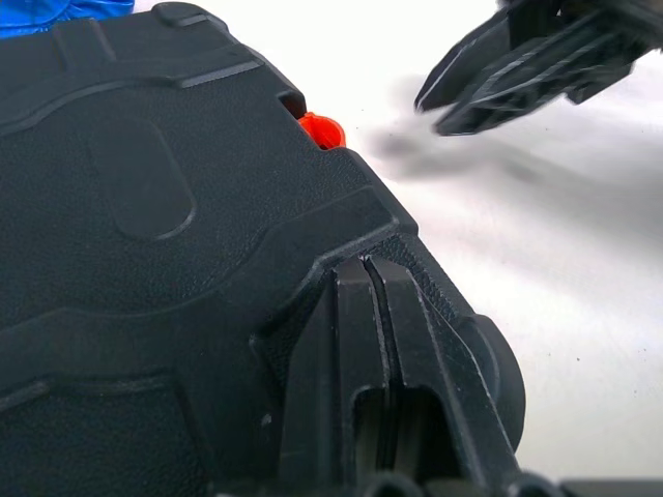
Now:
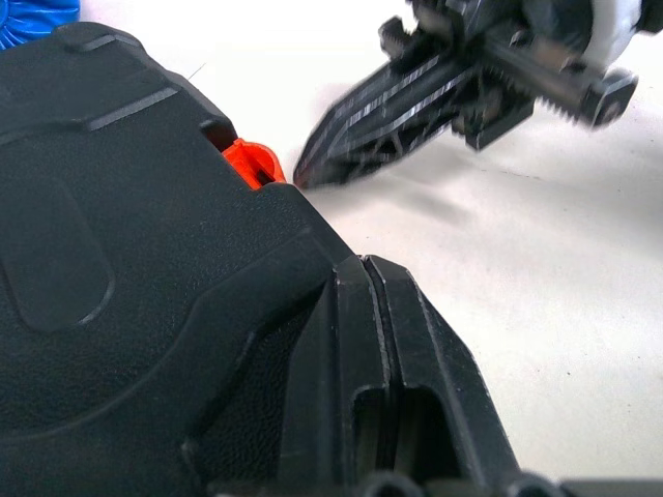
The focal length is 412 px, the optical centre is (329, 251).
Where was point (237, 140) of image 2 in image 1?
[307, 113]
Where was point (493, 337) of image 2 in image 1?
[511, 318]
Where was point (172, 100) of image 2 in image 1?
[254, 72]
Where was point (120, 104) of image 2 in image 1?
[209, 69]
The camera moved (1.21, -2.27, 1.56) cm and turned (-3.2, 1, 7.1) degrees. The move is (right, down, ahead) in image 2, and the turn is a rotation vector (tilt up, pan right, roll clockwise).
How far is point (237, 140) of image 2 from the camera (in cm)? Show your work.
In image 1: (307, 113)
Lens distortion: small
With the camera's turn undone = (307, 113) rotated by (3.2, -1, -7.1) degrees = (281, 91)
Shift in y = 91 - 140 = -49 px
Pixels from centre = 91 - 251 = -160 px
Depth = (focal length · move down - pixels from centre · move ahead) / shift = (412 · (-2.27) - (-160) · 1.56) / (-49) = (-935.24 - (-249.6)) / (-49) = -685.64 / (-49) = 14.0 cm
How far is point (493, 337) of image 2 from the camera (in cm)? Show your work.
In image 1: (511, 318)
Lens distortion: small
With the camera's turn undone = (511, 318) rotated by (3.2, -1, -7.1) degrees = (507, 272)
Shift in y = 272 - 337 = -65 px
Pixels from centre = 272 - 251 = 21 px
Depth = (focal length · move down - pixels from centre · move ahead) / shift = (412 · (-2.27) - 21 · 1.56) / (-65) = (-935.24 - 32.76) / (-65) = -968 / (-65) = 14.9 cm
